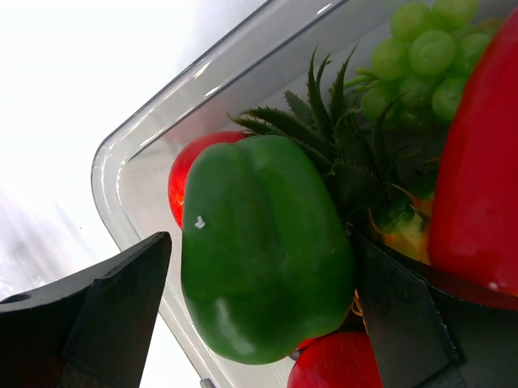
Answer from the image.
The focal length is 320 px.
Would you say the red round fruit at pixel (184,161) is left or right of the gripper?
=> Left
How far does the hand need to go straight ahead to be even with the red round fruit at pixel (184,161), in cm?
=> 5.7 cm
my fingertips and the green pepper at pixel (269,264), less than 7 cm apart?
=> Yes
